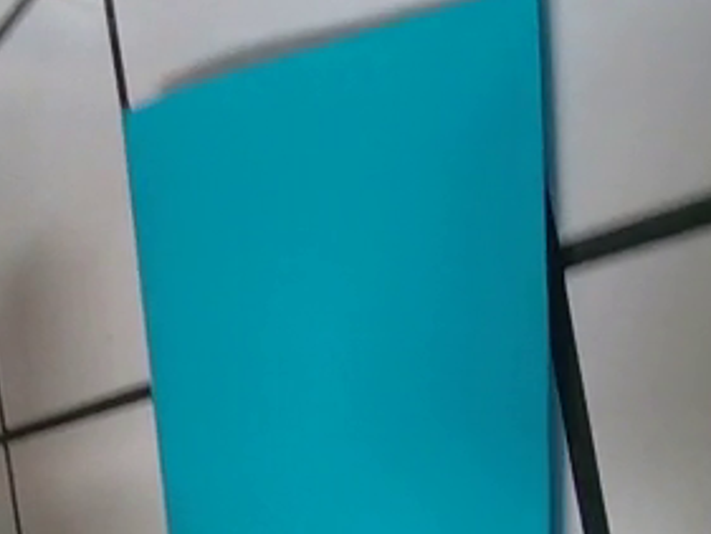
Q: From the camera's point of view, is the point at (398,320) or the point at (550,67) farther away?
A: The point at (398,320).
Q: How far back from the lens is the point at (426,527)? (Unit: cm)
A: 14 cm.
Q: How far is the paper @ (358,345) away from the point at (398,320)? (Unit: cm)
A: 1 cm.
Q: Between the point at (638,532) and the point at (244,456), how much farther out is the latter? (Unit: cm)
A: 6 cm.
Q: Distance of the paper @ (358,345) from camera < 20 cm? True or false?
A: True.
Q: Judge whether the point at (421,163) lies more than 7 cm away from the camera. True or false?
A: True.
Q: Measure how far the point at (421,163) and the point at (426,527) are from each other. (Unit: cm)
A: 5 cm.
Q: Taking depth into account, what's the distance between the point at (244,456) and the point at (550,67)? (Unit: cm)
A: 9 cm.
